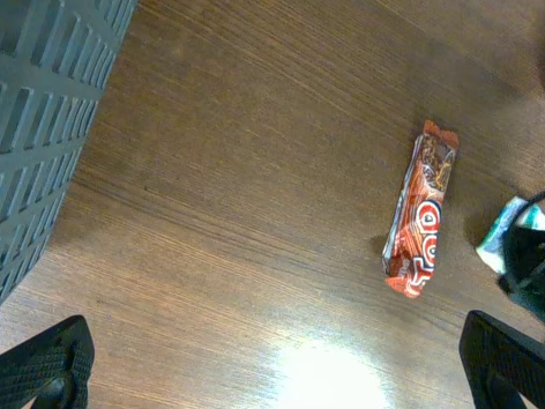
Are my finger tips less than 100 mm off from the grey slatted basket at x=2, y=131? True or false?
False

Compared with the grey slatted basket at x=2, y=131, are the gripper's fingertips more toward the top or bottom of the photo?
Bottom

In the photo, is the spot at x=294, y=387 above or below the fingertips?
Below

